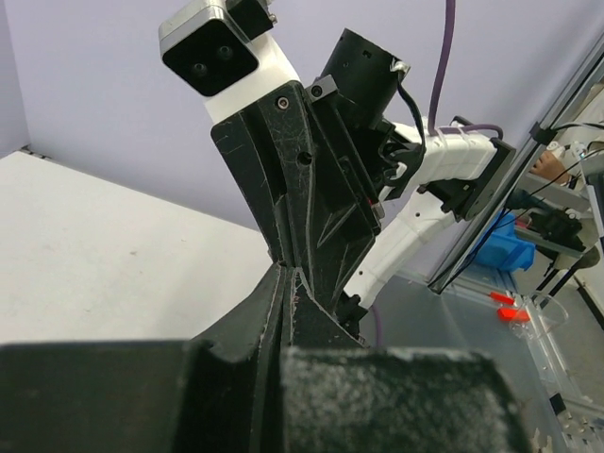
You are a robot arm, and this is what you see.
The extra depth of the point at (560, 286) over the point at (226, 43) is 137.8 centimetres.
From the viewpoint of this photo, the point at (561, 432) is 65.2 centimetres away.
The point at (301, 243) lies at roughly 17.1 centimetres from the camera.
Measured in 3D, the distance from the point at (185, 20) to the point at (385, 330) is 66.2 centimetres.
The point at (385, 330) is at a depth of 72.9 centimetres.
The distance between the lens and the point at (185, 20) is 18.7 centimetres.
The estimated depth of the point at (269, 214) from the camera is 18.6 centimetres.
